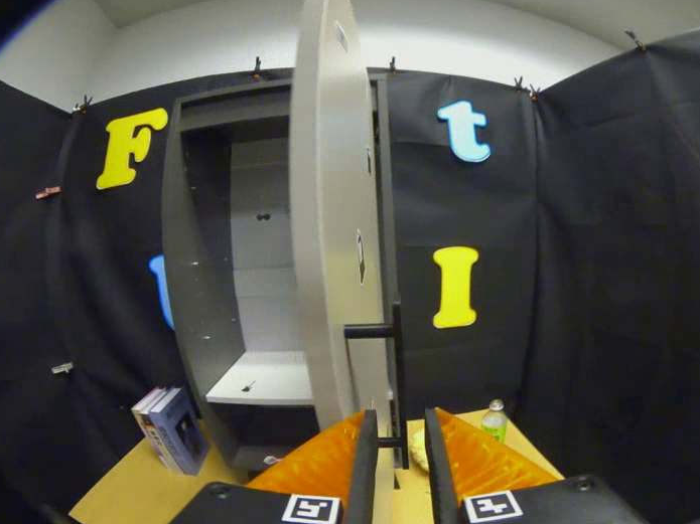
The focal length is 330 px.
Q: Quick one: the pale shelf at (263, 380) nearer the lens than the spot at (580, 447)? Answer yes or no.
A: Yes.
